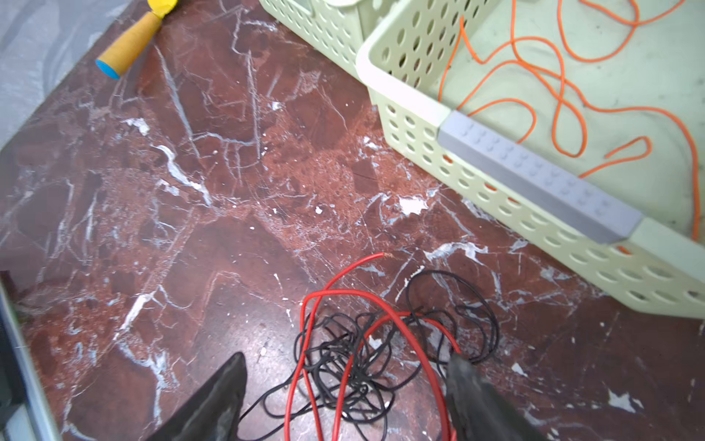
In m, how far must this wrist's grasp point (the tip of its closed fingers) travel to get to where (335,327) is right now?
0.095

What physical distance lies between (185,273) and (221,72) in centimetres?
22.1

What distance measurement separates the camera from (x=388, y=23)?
0.464ft

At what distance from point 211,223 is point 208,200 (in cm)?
2.5

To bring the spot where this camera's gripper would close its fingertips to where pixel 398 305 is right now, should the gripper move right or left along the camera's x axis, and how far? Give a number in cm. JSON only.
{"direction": "right", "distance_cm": 4.1}

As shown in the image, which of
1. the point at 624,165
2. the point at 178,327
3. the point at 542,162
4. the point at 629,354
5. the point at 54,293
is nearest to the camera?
the point at 542,162

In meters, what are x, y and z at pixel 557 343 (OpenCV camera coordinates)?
(0.131, 0.070, 0.152)

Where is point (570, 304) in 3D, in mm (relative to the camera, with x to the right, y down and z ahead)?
(142, 48, 155)

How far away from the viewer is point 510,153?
10.6 cm

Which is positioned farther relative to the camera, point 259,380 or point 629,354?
point 259,380

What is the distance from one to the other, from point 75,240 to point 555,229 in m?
0.445

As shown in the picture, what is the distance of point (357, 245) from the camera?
0.199 m

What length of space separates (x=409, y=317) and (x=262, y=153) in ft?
0.638

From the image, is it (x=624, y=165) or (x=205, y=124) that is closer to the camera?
(x=624, y=165)

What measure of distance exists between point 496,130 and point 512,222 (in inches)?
2.89

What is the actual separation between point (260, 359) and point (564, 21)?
35.1cm

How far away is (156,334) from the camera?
22.3cm

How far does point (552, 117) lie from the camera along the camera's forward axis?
7.24 inches

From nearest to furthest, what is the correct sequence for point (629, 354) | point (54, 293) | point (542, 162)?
point (542, 162) < point (629, 354) < point (54, 293)

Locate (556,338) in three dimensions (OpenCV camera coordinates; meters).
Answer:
(0.131, 0.067, 0.152)

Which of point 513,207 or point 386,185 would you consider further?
point 386,185

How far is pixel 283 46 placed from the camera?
281mm

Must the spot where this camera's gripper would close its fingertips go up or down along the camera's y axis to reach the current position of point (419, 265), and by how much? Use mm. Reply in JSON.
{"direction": "up", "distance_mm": 21}

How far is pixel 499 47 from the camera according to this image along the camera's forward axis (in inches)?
8.23

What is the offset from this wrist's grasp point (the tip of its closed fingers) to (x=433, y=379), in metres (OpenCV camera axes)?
(0.048, 0.026, 0.035)

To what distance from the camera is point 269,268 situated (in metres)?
0.213

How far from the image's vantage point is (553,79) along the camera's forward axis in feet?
0.627
